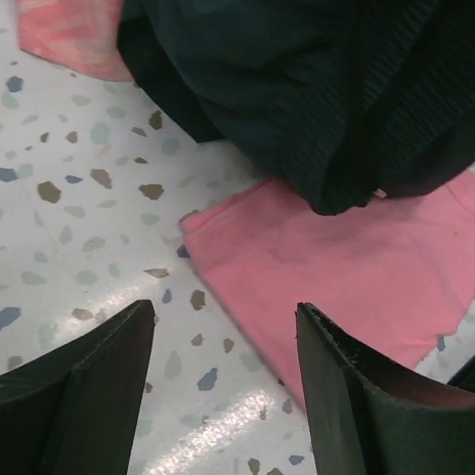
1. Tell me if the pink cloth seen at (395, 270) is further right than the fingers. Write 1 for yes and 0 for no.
1
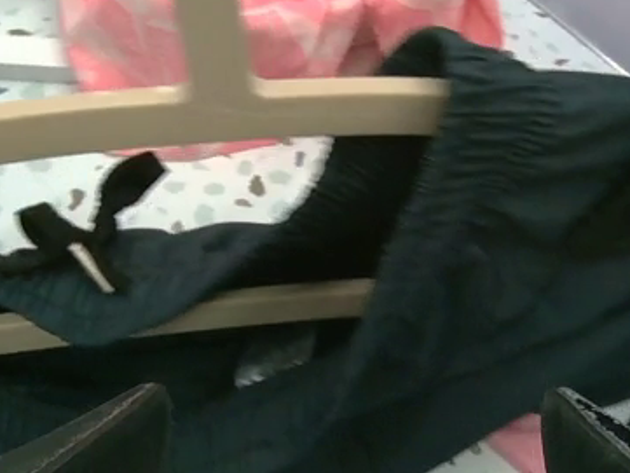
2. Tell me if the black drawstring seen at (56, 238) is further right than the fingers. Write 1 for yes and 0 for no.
0
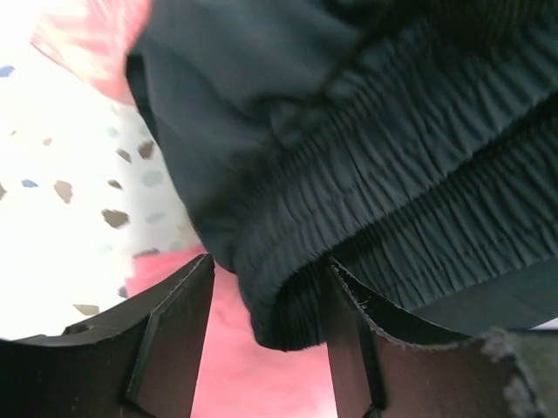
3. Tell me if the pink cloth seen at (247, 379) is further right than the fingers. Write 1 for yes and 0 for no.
0
